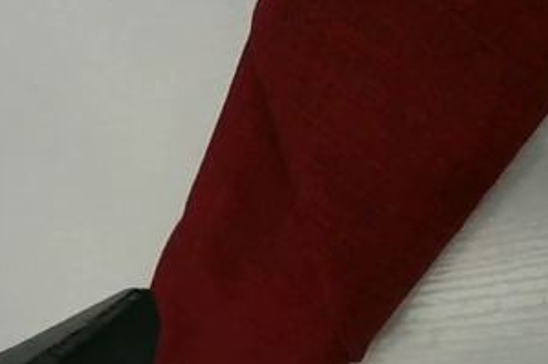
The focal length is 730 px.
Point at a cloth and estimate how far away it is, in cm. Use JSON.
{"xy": [435, 4], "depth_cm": 19.6}
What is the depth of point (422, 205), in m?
0.220
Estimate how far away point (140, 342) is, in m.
0.138
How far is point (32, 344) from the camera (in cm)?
10.9
